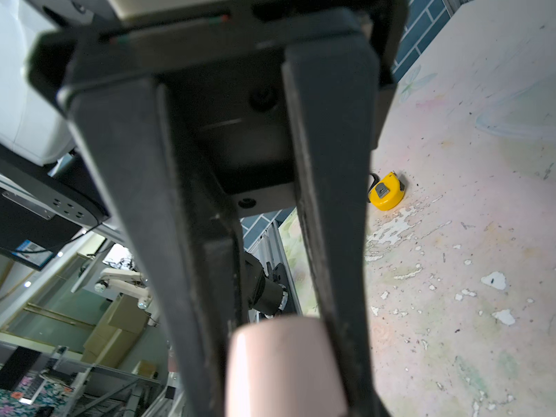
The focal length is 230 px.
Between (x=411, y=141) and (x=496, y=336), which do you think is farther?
(x=411, y=141)

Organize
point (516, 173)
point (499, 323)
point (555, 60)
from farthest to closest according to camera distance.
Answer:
point (555, 60), point (516, 173), point (499, 323)

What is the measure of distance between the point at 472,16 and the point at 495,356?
0.651m

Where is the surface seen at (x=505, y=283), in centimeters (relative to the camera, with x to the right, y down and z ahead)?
(23.2, 7.1, 22.3)

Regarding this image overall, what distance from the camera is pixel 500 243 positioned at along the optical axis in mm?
245

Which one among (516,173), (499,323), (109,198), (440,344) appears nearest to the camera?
(109,198)

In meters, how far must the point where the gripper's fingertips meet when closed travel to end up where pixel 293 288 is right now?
0.420

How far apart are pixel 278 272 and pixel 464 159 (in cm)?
42.1

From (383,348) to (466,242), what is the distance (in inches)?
6.35

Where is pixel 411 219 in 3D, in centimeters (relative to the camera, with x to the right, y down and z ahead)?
(20.9, 1.7, 35.5)

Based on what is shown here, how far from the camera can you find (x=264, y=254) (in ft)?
2.278

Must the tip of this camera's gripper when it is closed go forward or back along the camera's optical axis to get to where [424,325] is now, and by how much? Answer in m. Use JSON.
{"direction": "forward", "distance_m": 0.170}

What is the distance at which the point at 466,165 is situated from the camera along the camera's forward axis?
1.075 ft

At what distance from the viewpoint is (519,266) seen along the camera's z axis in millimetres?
222

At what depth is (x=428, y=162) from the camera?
38.8 cm

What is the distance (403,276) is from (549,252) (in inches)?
5.72

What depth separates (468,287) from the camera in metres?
0.247

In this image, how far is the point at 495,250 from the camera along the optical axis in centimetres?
24.6

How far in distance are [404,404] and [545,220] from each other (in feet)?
0.764

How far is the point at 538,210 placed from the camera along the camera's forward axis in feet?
0.766

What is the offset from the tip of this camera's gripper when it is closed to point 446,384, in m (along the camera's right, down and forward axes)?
(0.164, 0.110, 0.126)

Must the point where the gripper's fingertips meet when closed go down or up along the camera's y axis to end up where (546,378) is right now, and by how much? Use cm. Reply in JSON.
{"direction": "down", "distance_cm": 7.4}

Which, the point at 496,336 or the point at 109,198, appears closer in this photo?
the point at 109,198

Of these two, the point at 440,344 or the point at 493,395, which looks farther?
the point at 440,344

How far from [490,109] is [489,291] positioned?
0.890 ft

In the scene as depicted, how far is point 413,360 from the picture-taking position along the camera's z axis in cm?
25.2

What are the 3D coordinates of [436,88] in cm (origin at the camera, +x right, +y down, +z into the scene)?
(32.7, -23.2, 47.4)
